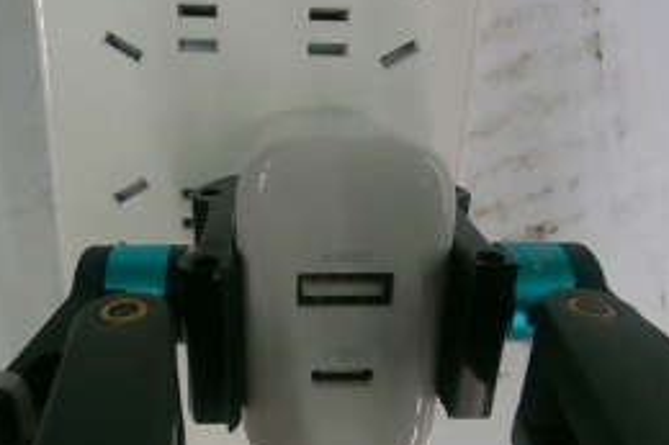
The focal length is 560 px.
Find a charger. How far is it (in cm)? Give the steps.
Pixel: (340, 320)
Opposite edges: (245, 298), (443, 298)
Size in the image = 443 - 245 = 198 px
Physical size: about 2.5 cm
Distance from the camera = focal length * physical size / size in the image = 560 * 2.5 / 198 = 7.1 cm
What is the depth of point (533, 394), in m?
0.068
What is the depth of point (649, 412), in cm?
5.0
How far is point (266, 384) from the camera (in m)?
0.071
